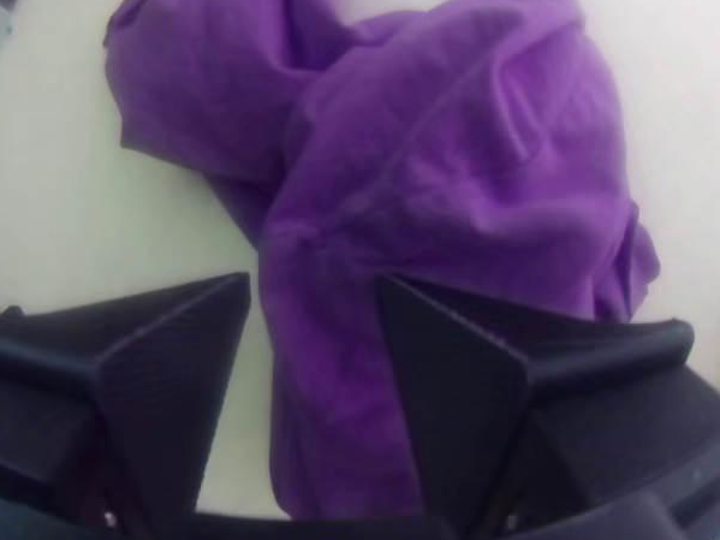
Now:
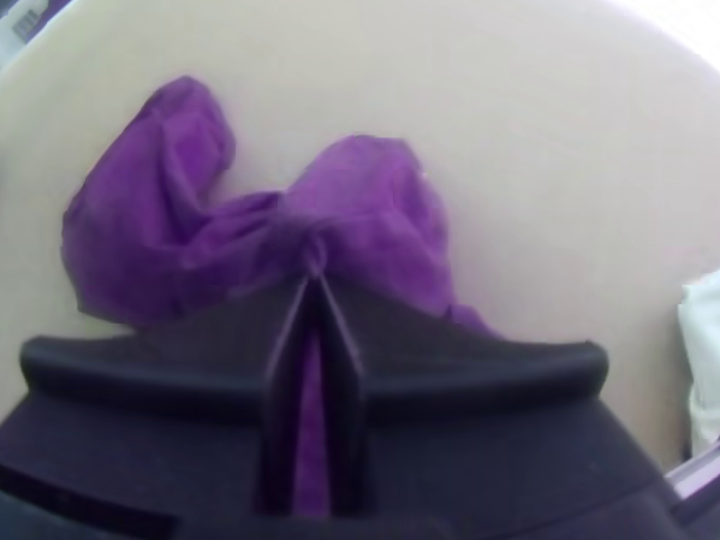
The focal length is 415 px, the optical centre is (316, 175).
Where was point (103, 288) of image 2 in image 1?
[170, 113]
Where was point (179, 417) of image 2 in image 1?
on the gripper
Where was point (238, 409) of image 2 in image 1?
on the gripper
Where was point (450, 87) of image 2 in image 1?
out of view
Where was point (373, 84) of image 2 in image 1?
out of view
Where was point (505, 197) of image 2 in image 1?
[663, 103]
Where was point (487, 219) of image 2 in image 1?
[645, 120]
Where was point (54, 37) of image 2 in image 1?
out of view
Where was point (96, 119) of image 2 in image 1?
out of view
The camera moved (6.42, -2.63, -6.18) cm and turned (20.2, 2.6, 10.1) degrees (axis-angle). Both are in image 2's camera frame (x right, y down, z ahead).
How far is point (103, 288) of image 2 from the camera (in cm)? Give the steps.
Same point in image 1: (170, 113)
Lens distortion: too large to triangulate
Depth by eye: about 22.5 cm
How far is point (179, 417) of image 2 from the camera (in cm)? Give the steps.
Same point in image 1: it moves with the camera, so can't triangulate
Depth by eye: about 3.8 cm
